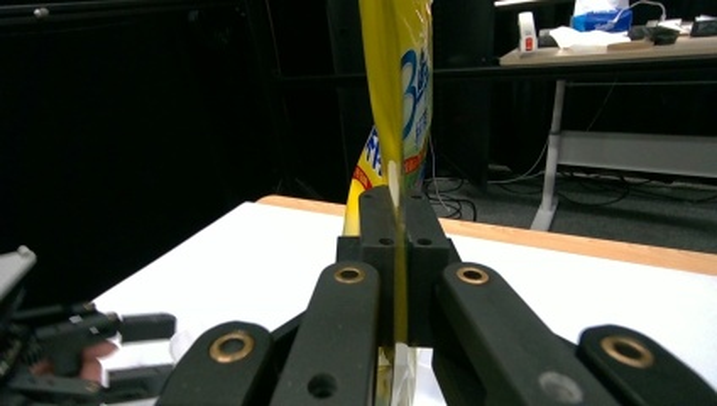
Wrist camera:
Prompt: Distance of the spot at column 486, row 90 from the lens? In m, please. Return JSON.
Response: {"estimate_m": 1.477}

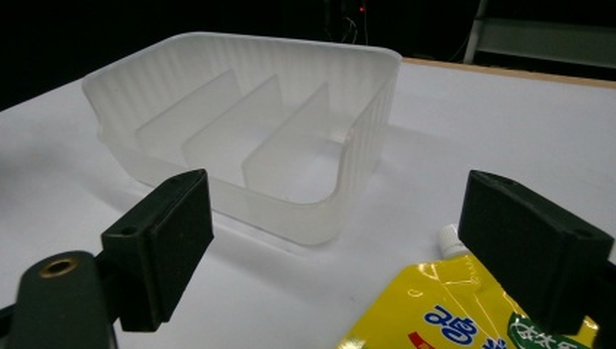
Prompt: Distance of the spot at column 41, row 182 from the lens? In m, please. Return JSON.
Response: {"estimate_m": 0.302}

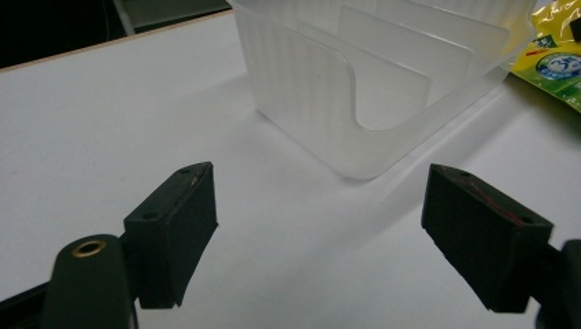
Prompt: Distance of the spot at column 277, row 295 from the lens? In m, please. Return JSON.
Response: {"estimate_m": 0.154}

